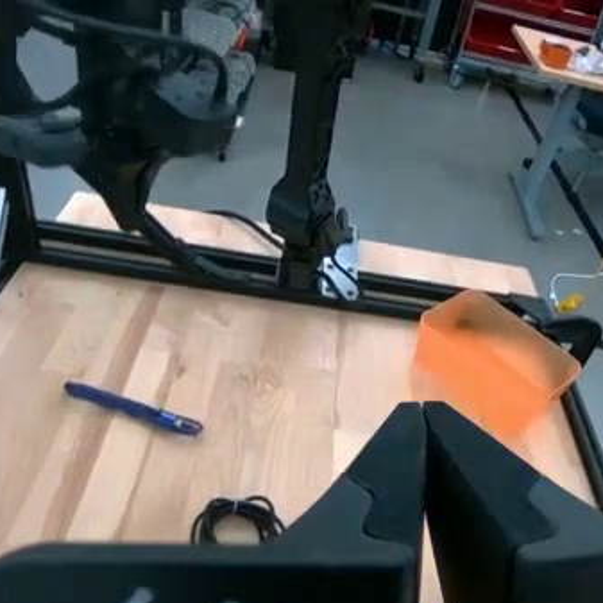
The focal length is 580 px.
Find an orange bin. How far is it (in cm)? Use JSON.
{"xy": [480, 333], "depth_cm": 80.2}
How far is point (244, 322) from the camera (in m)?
0.748
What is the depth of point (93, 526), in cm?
51.3
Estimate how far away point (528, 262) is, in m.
2.614
